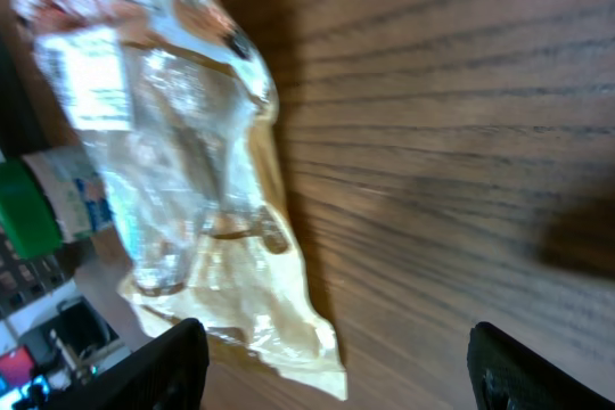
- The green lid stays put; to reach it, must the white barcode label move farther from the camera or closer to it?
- farther
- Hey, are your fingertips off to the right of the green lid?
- yes
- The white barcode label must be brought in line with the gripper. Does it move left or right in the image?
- right
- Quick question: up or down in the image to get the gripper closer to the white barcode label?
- up
